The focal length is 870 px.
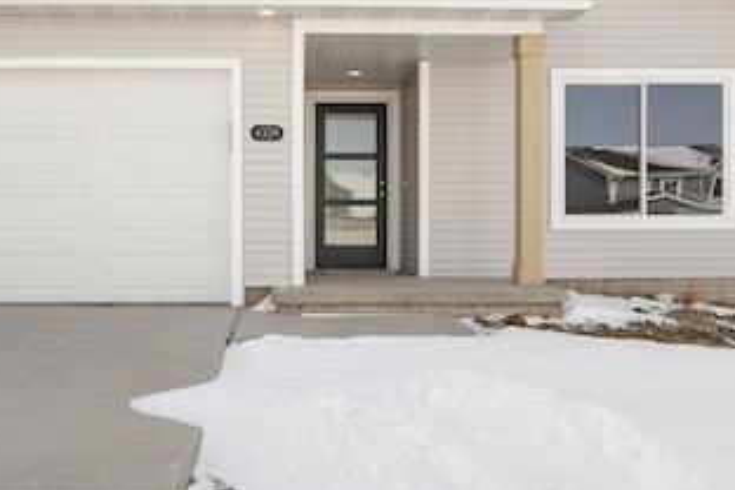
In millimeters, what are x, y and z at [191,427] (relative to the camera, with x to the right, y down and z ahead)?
(-852, 882, 4251)

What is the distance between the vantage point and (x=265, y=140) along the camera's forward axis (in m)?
7.85

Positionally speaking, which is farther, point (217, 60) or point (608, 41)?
point (608, 41)

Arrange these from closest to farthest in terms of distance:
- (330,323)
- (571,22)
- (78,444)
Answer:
(78,444), (330,323), (571,22)

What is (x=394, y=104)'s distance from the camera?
34.5 feet

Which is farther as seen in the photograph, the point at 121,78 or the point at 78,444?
the point at 121,78

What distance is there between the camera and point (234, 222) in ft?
25.7

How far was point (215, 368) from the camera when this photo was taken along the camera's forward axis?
5.43 metres

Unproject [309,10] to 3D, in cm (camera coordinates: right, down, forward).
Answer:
(-50, -207, 760)

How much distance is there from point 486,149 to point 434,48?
4.32 feet

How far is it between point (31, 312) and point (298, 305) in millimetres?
2313

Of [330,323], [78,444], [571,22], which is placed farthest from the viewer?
[571,22]

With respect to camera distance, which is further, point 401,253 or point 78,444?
point 401,253

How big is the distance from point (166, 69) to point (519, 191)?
3.45 metres

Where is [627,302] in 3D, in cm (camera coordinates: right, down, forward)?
(242, 52, 890)

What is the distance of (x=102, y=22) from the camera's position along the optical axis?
24.7 feet

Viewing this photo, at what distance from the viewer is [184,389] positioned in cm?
492

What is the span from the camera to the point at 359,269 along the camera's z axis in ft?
34.5

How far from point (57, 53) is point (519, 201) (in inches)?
176

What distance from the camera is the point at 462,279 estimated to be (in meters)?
9.08

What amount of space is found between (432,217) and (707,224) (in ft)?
8.93

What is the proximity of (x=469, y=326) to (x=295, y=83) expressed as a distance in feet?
8.54

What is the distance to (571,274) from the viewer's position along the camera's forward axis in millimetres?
9224
